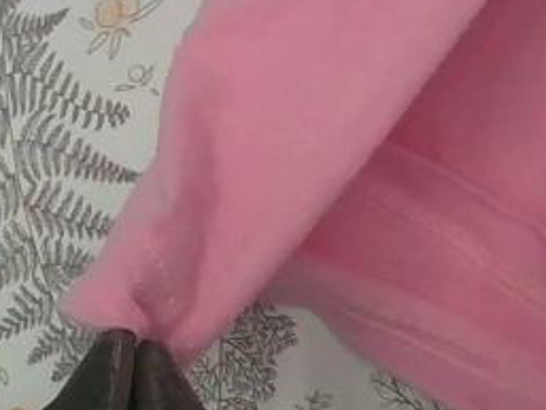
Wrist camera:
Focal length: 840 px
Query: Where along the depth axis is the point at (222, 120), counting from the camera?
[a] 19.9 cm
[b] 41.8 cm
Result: a
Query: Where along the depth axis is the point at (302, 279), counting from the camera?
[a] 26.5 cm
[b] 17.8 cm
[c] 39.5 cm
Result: a
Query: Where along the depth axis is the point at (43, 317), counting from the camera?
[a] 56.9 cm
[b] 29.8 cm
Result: b
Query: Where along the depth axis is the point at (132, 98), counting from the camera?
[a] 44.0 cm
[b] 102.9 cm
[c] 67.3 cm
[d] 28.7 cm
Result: d
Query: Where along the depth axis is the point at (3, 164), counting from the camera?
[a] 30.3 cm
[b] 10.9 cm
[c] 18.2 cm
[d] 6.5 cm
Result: a
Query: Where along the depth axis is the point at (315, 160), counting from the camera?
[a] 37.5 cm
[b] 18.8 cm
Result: b
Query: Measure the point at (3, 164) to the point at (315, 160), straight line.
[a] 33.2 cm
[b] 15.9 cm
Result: b
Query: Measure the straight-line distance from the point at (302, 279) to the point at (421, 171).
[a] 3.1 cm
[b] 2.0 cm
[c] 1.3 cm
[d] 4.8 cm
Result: d
